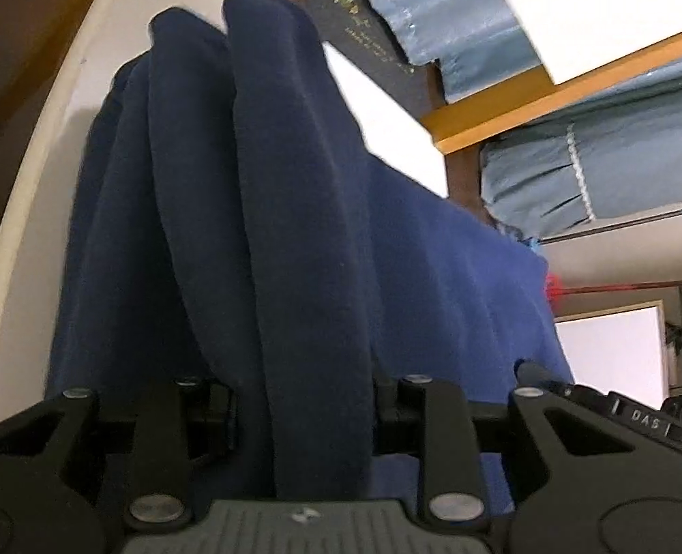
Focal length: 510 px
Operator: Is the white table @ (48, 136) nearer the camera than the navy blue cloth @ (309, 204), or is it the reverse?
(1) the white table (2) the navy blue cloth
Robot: (2) the navy blue cloth
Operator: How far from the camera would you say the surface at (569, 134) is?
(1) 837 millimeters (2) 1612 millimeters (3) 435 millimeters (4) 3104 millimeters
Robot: (2) 1612 millimeters
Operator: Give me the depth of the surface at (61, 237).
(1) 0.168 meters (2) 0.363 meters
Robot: (1) 0.168 meters
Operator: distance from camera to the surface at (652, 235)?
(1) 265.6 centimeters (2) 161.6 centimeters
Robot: (2) 161.6 centimeters
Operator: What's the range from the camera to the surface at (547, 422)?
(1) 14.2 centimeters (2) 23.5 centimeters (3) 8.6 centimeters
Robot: (3) 8.6 centimeters
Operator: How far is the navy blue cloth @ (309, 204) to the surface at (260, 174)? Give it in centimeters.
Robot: 1.4 centimeters
